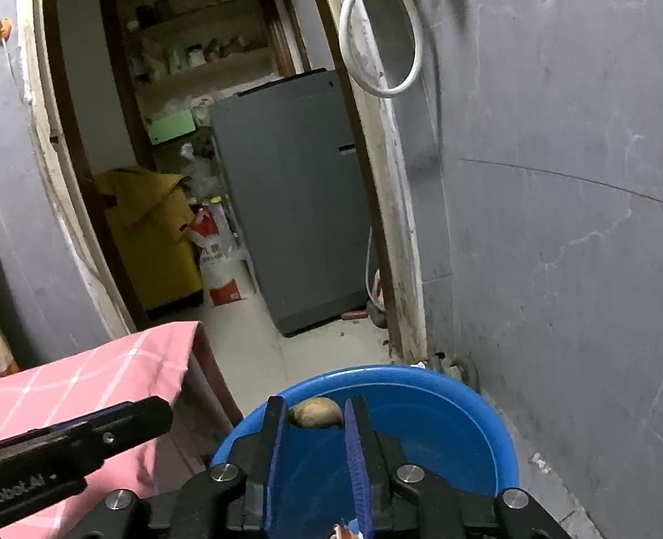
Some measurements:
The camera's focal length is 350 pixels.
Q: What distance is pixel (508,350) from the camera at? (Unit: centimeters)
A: 67.2 cm.
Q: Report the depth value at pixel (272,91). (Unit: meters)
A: 0.968 m.
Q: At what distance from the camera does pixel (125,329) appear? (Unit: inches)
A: 28.3 in.
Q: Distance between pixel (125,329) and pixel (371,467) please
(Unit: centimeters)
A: 81.8 cm.
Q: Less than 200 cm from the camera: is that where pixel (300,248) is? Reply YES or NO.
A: YES.
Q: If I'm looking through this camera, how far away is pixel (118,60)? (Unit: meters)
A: 1.426 m.
